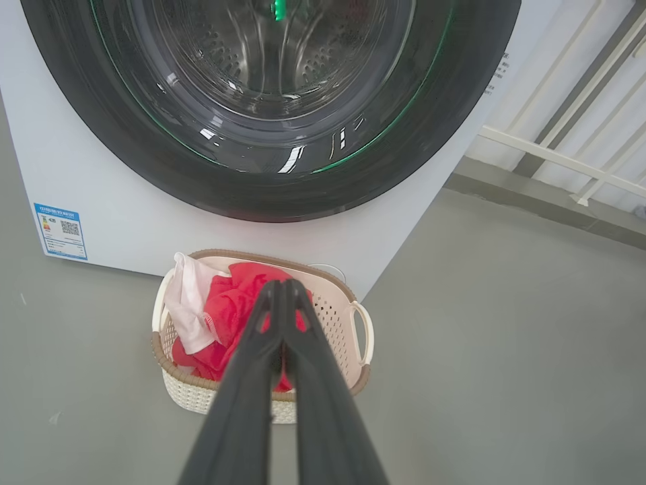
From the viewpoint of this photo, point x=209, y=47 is 39 centimetres away.
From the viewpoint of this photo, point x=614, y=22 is 128 centimetres away.
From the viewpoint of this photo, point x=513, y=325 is 92 centimetres away.
